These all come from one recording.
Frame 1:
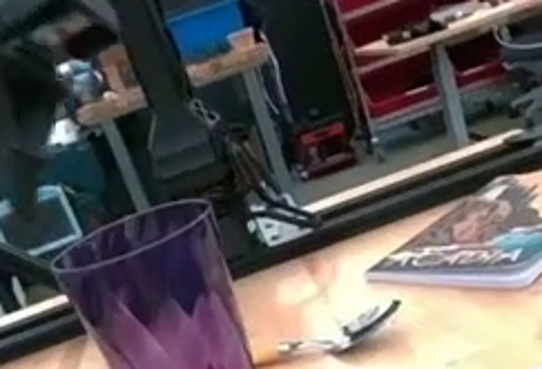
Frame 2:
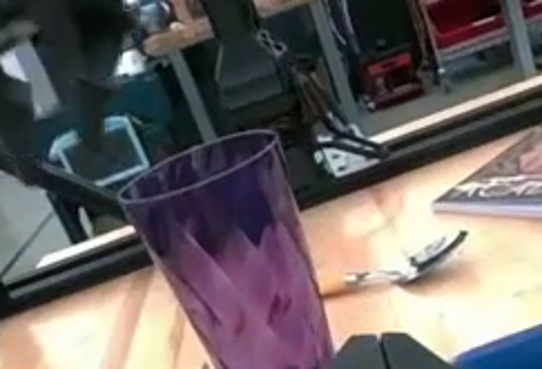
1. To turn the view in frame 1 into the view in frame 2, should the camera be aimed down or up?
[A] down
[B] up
[A]
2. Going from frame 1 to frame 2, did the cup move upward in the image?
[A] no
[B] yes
[B]
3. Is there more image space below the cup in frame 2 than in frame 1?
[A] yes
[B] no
[A]
